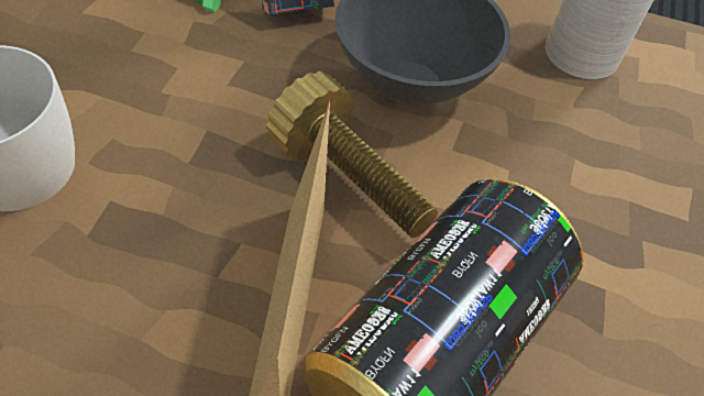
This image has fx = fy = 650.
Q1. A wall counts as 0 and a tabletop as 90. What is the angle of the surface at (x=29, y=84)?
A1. 4 degrees

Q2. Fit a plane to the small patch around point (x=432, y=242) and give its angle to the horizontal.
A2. 42 degrees

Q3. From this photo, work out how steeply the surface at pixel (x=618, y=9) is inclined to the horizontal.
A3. 90 degrees

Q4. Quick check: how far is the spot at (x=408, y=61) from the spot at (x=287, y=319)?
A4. 9.5 inches

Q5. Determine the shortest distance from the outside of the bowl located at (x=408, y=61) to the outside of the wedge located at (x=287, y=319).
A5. 2.5 inches

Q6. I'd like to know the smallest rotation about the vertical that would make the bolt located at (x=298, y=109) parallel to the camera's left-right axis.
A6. 49 degrees

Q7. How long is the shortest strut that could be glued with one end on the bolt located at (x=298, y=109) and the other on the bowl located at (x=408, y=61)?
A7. 0.5 inches

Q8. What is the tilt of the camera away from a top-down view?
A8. 36 degrees

